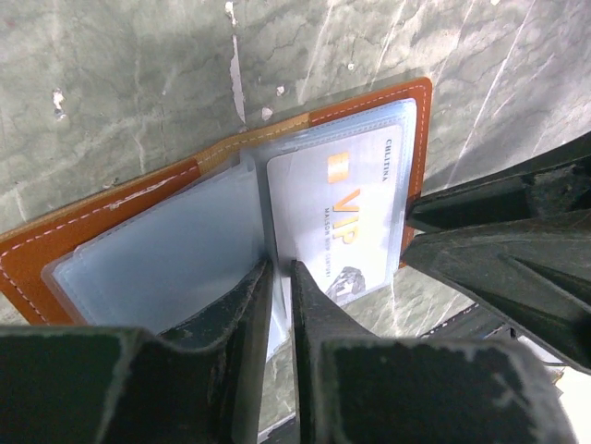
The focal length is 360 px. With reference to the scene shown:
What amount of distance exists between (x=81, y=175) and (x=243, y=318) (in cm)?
6.2

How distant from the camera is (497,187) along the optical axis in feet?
0.492

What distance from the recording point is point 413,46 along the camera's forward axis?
0.138m

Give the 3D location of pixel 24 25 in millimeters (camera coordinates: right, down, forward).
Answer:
(-60, -44, 80)

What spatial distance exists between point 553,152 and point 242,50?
128mm

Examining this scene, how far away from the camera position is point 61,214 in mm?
101

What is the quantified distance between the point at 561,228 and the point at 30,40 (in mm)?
158

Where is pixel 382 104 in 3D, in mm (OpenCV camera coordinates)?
(34, -46, 139)

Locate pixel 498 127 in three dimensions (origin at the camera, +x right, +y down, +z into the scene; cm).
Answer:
(11.0, -5.2, 19.4)

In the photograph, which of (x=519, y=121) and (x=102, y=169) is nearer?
(x=102, y=169)

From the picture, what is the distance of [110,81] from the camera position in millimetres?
93

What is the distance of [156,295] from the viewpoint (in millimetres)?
117

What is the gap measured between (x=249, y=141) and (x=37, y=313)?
8.4 cm

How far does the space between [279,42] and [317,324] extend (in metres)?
0.085

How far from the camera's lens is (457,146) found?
0.602 ft

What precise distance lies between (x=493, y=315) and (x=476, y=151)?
21.4cm

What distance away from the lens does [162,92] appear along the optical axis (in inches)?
3.98

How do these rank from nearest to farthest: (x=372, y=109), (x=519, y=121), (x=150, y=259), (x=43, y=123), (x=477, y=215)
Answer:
(x=43, y=123) → (x=150, y=259) → (x=372, y=109) → (x=477, y=215) → (x=519, y=121)

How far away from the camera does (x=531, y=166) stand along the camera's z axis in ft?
0.475

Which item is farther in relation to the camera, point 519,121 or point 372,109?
point 519,121

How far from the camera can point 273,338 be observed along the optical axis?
16.5 cm

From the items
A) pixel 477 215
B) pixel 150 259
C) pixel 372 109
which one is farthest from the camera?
pixel 477 215
